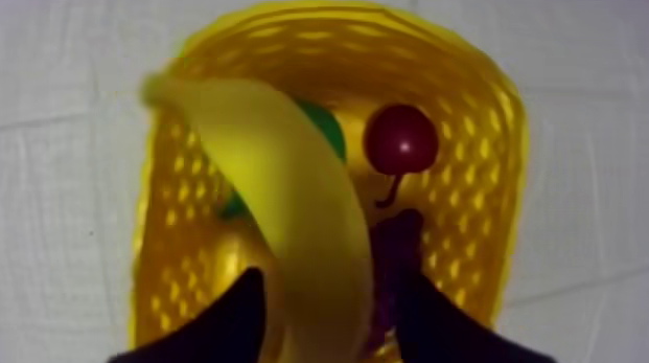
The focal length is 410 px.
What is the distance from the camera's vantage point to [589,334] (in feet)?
0.984

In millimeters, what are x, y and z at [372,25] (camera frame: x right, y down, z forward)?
(22, -73, 181)

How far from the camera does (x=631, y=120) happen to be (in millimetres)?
300

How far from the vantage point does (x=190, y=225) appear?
0.190 m

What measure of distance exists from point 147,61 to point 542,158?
12.06 inches

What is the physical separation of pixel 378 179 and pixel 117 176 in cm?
18.1

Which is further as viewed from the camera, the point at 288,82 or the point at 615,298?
the point at 615,298

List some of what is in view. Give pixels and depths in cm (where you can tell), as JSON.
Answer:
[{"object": "green fruit", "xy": [323, 127]}, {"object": "small red fruit", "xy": [401, 138], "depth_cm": 23.4}, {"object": "banana", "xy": [285, 227]}, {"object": "yellow basket", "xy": [485, 89], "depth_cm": 19.3}]

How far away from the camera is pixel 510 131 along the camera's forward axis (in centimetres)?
19.2

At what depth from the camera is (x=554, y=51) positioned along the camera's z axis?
0.289 meters

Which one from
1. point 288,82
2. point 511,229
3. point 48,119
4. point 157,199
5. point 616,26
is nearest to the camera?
point 157,199

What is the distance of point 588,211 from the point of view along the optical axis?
0.970 ft

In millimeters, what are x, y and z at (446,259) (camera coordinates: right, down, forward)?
(74, 48, 236)

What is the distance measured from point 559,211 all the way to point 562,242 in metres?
0.026

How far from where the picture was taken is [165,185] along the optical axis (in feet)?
0.552

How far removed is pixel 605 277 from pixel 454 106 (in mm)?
239

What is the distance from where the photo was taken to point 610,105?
0.973 ft

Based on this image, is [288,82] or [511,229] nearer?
[511,229]
